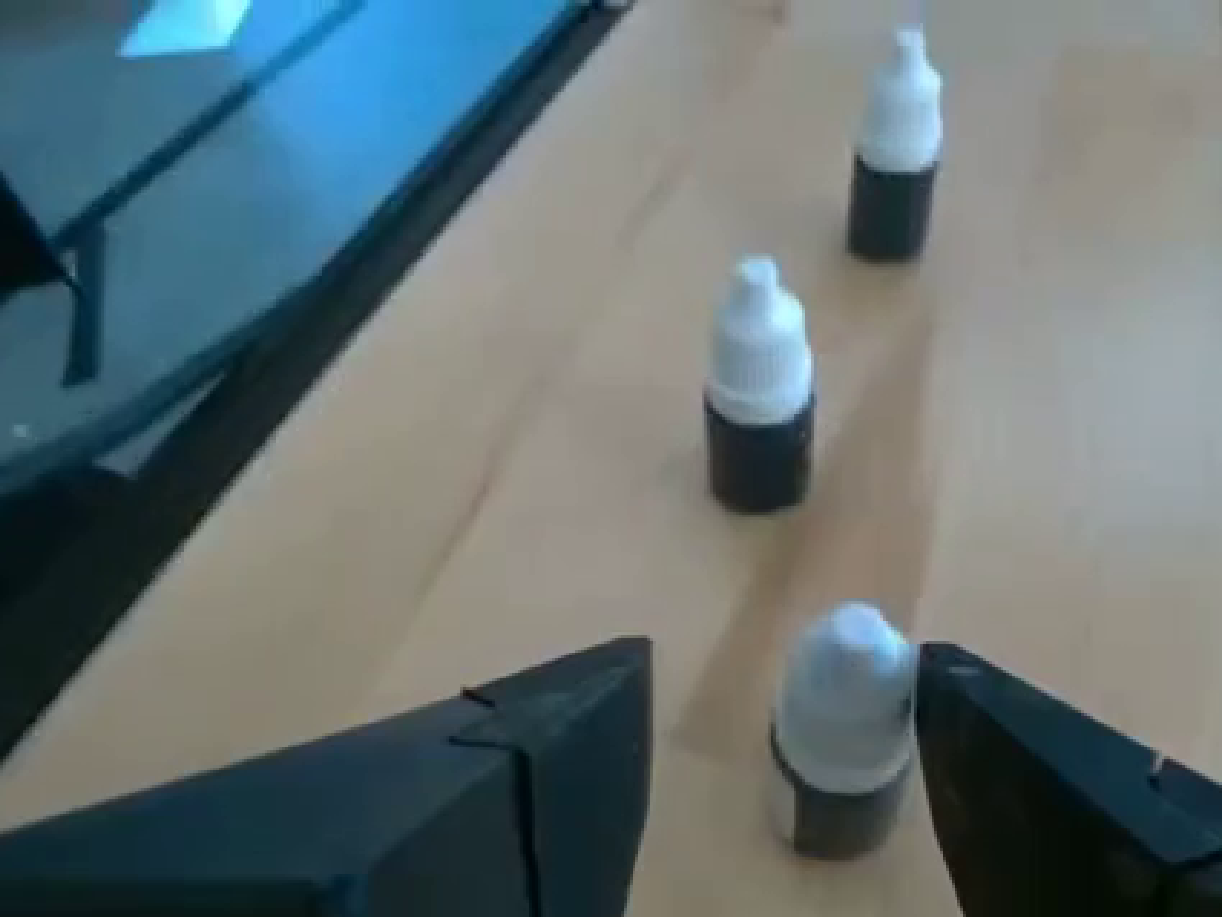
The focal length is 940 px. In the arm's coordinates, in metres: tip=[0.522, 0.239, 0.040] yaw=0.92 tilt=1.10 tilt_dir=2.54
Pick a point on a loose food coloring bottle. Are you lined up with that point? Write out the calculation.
Loose food coloring bottle: at (843, 731)
Where the gripper would land if lowered vertically: (801, 697)
Offset right in the picture ≈ 0.005 m
Offset up in the picture ≈ -0.003 m
Picture right, in the arm's axes = (cos(yaw), sin(yaw)) = (cos(0.92), sin(0.92)) = (0.606, 0.796)
Picture up, in the arm's axes = (-sin(yaw), cos(yaw)) = (-0.796, 0.606)
Move = offset right × picture right + offset up × picture up = 0.005 × (0.606, 0.796) + (-0.003) × (-0.796, 0.606) = (0.005, 0.002) m
Goal = tip + move = (0.522, 0.239) + (0.005, 0.002) = (0.527, 0.241) m
Length of the move = √(0.005² + 0.002²) = 0.005 m
Lined up (within 0.02 m)? 0.005 < 0.02, so yes
